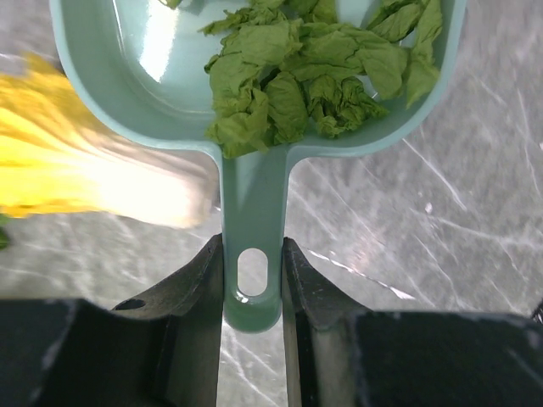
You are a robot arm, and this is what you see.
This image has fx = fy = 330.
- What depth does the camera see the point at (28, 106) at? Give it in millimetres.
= 242
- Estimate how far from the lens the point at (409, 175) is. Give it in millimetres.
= 300
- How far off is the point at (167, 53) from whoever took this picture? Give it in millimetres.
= 140
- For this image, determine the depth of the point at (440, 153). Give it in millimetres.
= 293
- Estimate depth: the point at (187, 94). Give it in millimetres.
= 146
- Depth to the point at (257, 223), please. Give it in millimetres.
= 136
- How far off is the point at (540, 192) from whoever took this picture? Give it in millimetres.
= 289
